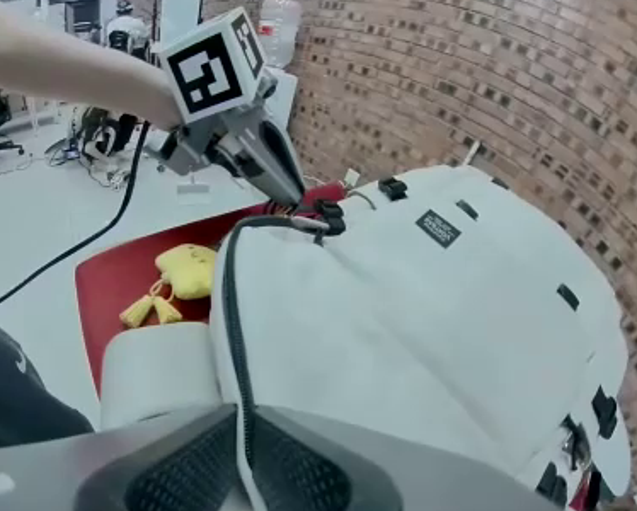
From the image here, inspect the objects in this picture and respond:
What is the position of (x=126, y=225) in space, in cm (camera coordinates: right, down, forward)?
(-119.6, -22.0, 132.9)

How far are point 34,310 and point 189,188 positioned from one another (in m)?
1.34

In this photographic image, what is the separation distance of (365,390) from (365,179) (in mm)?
1560

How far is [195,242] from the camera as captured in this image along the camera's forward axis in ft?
0.86

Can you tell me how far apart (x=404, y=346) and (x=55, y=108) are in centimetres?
466.8

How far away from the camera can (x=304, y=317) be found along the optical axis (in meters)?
0.18

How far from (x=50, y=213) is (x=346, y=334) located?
2.06 meters

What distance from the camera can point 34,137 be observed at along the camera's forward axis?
167.4cm

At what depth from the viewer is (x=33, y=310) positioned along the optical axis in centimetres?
72.1

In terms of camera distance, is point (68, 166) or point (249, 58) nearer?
point (249, 58)

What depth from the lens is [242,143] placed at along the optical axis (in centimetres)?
22.2

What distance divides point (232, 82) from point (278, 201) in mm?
137

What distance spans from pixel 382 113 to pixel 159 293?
5.023 ft

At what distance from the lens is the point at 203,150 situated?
0.730 feet

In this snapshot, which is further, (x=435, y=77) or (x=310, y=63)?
(x=310, y=63)

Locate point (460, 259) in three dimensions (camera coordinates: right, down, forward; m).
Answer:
(0.146, 0.002, 0.262)

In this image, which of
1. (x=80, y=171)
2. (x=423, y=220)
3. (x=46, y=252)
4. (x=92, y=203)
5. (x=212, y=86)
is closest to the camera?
(x=212, y=86)

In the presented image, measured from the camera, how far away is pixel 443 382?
175 millimetres

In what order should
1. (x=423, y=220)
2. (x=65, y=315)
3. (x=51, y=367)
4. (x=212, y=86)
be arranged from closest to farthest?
1. (x=212, y=86)
2. (x=423, y=220)
3. (x=51, y=367)
4. (x=65, y=315)

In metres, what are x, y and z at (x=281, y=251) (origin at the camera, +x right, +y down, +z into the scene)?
(-0.031, -0.004, 0.217)

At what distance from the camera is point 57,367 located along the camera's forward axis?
2.091 ft

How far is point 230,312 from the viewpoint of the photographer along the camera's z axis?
0.15 metres

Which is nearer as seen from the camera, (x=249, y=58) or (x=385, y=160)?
(x=249, y=58)
